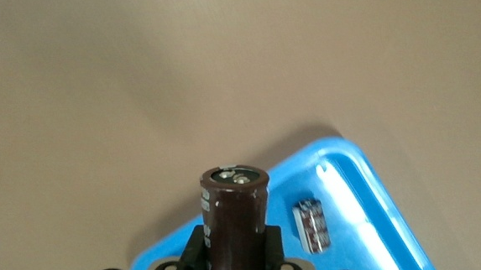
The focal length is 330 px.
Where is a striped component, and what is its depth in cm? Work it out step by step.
Position in the image: (311, 225)
Edges: (304, 198), (319, 253)
Size in pixels = sqrt((319 - 304)^2 + (253 - 198)^2) = 57 px
Real size ≈ 5.5 cm
Distance from the camera = focal length * real size / size in pixels = 330 * 5.5 / 57 = 31.8 cm
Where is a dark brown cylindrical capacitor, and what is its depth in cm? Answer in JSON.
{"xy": [234, 222], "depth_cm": 12.8}
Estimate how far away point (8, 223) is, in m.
0.334
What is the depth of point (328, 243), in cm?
31.9
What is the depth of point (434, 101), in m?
0.333
